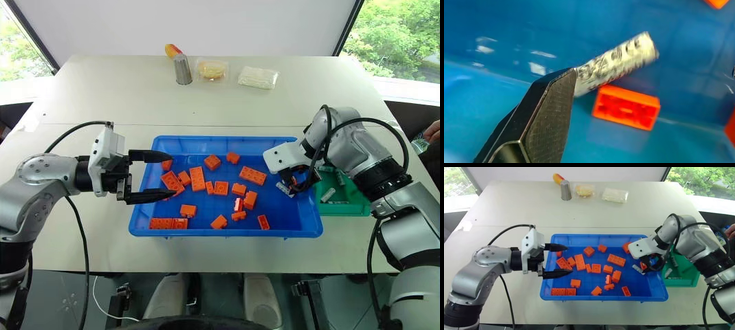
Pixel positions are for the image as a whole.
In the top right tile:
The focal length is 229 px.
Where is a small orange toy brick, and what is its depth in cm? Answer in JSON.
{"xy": [626, 108], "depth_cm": 12.4}
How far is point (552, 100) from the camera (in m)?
0.073
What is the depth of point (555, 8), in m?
0.114
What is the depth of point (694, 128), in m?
0.134
